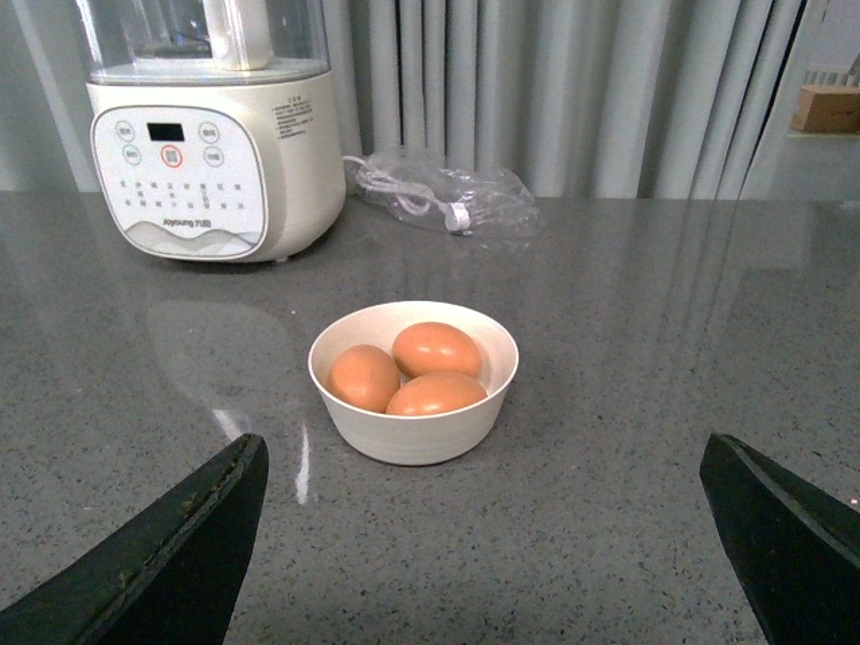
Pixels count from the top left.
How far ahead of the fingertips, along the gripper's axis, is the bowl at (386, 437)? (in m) 0.130
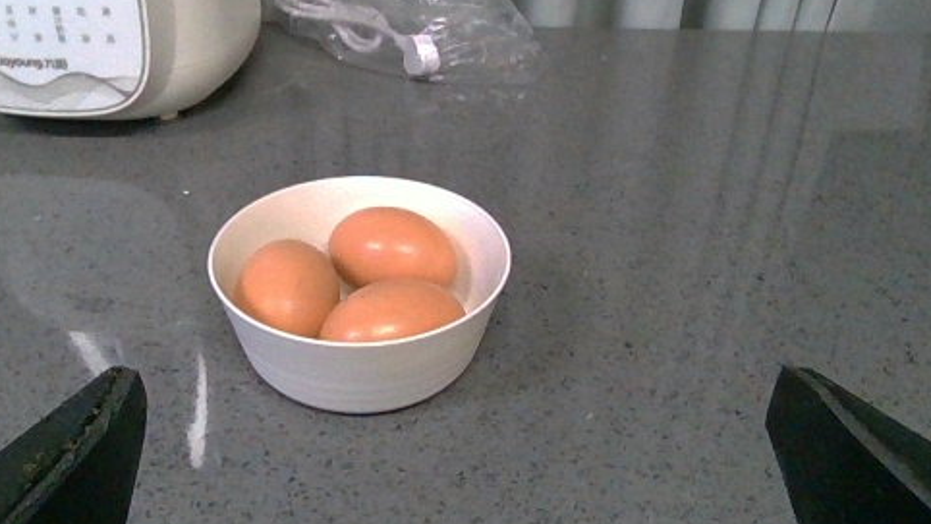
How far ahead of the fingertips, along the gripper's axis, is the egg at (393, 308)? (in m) 0.147
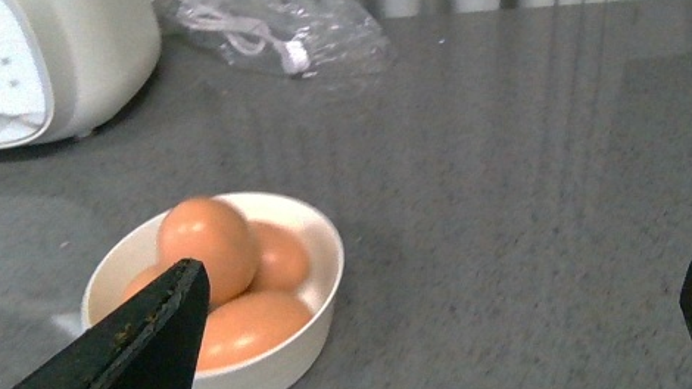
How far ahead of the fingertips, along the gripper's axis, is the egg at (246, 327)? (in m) 0.100
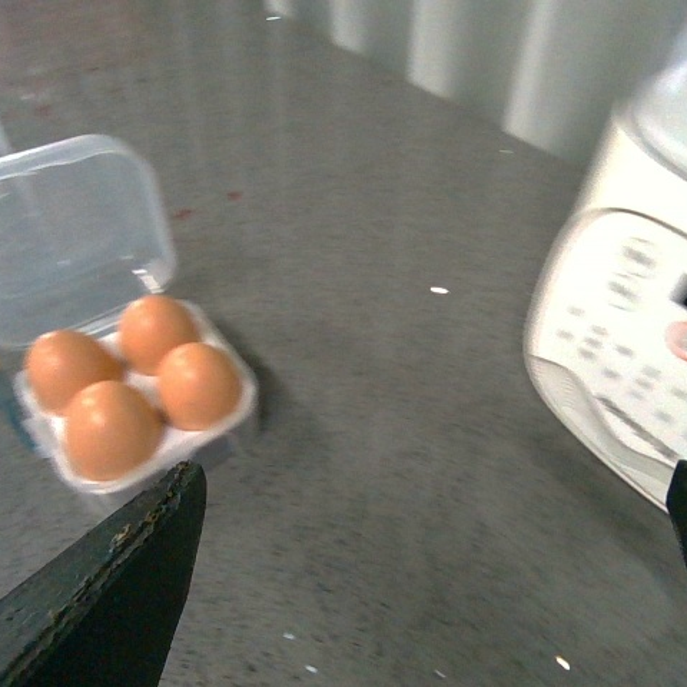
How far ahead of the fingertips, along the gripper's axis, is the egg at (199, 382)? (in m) 0.157
